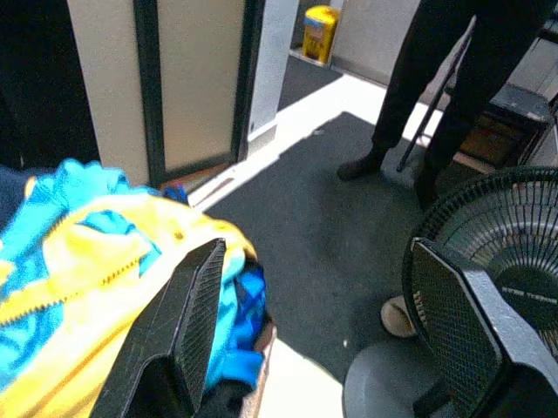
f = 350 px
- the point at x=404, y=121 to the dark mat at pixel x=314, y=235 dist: 0.496 meters
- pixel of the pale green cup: not found
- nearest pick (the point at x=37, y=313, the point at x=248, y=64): the point at x=37, y=313
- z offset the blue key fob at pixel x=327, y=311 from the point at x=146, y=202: not visible
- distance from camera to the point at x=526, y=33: 0.868 meters
